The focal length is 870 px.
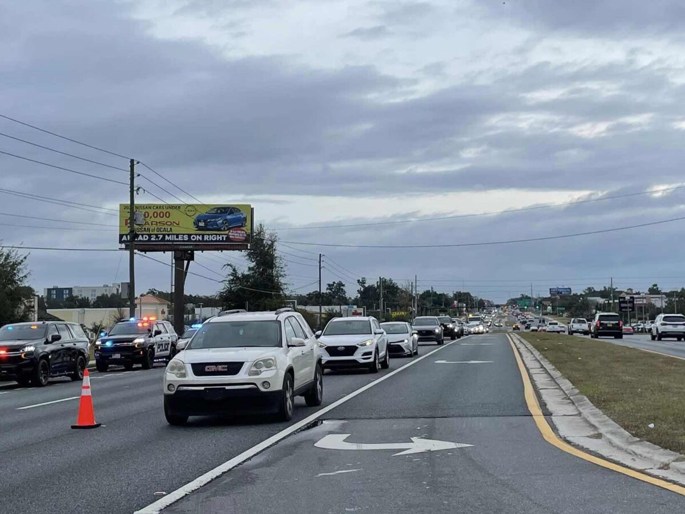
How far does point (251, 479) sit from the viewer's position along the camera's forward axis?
351 inches

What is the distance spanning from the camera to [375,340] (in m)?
24.4

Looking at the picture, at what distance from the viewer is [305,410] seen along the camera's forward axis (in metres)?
15.3

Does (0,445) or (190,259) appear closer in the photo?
(0,445)

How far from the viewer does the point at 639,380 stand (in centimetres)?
1823

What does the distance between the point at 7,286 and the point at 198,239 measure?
26166 mm

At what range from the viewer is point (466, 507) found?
7.40 m

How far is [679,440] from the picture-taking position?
9938 mm

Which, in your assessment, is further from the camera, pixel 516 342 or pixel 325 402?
pixel 516 342

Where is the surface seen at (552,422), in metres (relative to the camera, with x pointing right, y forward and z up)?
(3.13, 12.96, -2.46)

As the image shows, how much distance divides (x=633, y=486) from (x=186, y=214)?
6886 centimetres

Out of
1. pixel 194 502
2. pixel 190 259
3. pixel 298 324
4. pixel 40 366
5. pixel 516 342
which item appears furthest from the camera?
pixel 190 259

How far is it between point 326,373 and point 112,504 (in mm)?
17304

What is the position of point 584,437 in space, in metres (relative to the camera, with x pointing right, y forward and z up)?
(3.14, 11.30, -2.34)

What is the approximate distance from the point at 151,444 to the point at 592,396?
7.69 metres

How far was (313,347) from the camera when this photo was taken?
15992mm

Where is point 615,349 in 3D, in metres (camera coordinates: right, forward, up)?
(10.87, 34.66, -3.67)

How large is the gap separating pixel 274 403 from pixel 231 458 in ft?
9.64

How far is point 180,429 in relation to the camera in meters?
13.2

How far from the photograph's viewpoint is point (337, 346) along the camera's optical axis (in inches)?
935

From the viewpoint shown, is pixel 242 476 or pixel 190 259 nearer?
pixel 242 476

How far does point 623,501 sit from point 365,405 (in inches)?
334

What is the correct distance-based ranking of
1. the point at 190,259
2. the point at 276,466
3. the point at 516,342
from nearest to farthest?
1. the point at 276,466
2. the point at 516,342
3. the point at 190,259
